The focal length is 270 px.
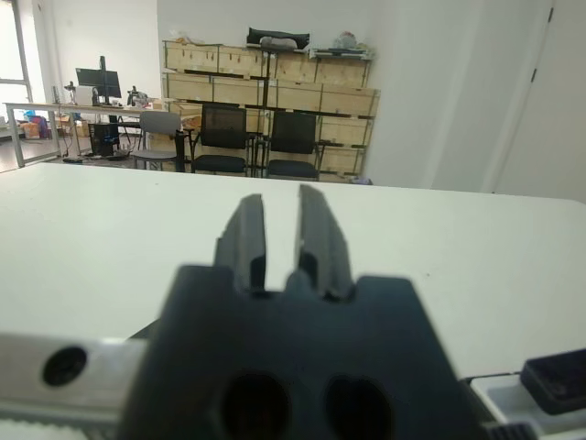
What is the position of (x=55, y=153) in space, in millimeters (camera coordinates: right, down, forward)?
(-2433, -746, 2943)

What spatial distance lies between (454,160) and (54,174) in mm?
2799

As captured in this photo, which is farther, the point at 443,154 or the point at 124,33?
the point at 124,33

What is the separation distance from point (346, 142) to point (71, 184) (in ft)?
7.86

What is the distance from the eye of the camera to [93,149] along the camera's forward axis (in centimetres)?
296.0

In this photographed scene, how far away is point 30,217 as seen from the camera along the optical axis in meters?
0.36

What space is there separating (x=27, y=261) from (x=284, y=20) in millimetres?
2979

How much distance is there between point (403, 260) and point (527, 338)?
0.438 feet

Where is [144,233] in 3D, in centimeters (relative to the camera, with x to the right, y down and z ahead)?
(-16.9, 1.5, 34.4)

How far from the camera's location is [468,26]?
2.06 metres

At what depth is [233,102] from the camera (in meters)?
2.50

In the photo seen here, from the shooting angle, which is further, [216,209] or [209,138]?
[209,138]

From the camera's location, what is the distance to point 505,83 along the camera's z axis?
2.13 metres

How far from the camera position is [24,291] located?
22.7cm

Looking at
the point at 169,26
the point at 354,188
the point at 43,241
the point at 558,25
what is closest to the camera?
the point at 43,241

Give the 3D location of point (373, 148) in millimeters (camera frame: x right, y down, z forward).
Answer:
(892, -672, 2504)

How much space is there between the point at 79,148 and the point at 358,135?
10.001 ft

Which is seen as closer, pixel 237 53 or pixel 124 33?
pixel 237 53

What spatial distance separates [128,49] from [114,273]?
367.6cm

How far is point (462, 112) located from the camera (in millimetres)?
2258

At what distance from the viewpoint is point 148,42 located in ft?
9.69

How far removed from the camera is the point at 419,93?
2.28m

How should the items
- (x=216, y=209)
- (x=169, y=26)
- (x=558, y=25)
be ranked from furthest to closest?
(x=169, y=26), (x=558, y=25), (x=216, y=209)
